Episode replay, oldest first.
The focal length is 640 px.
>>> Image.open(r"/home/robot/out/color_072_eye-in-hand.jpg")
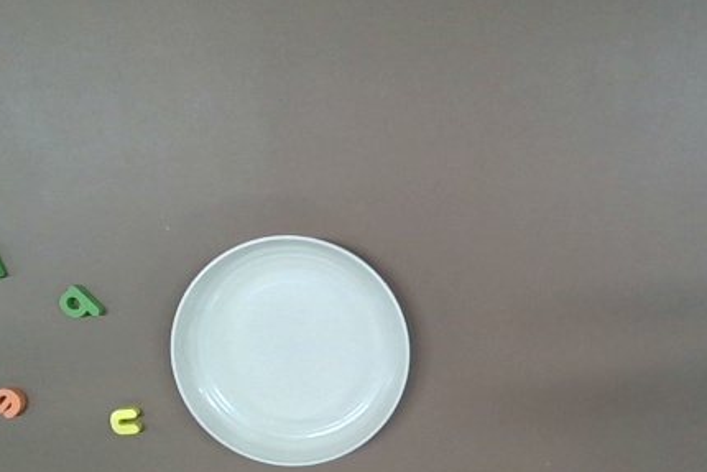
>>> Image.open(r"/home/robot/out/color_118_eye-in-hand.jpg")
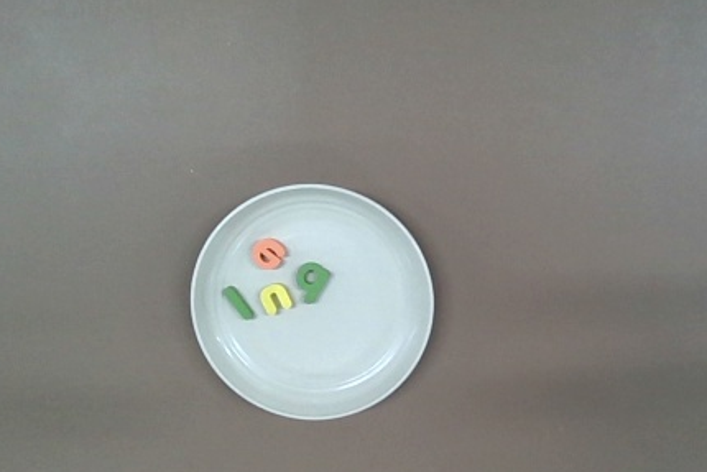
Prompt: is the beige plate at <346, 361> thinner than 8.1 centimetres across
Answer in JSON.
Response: {"result": false}

